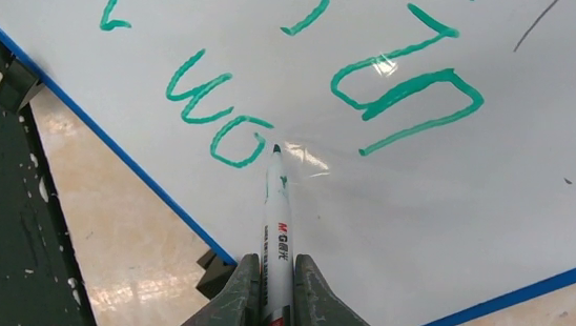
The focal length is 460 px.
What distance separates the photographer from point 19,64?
22.2 centimetres

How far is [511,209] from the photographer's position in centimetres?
15.7

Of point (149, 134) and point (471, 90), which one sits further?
point (149, 134)

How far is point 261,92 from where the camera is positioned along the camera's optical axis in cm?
18.4

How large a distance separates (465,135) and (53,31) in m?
0.187

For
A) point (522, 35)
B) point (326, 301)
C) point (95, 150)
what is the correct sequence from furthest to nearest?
1. point (95, 150)
2. point (522, 35)
3. point (326, 301)

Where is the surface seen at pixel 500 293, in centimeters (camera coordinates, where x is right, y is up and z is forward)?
(8.5, -5.2, 17.7)

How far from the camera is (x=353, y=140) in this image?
6.87 inches

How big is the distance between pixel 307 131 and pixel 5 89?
0.157m

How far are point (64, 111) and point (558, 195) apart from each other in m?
0.251

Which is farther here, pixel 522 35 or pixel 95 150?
pixel 95 150

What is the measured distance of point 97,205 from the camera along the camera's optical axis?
0.271 m

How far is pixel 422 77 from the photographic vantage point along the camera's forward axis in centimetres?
15.1

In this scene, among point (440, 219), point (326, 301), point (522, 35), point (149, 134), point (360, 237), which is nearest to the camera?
point (326, 301)

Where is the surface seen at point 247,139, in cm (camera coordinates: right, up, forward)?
(-1.7, 1.0, 19.9)

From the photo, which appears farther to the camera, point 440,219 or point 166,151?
point 166,151

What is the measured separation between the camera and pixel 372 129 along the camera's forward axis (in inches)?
6.65

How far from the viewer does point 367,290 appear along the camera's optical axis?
209 mm

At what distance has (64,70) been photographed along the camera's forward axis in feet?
0.743

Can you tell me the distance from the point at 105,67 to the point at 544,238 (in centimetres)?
19.7

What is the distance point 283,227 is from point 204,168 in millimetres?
87

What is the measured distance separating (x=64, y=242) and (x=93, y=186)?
0.039m

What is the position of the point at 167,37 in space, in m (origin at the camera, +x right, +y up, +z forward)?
(-0.049, 0.051, 0.191)
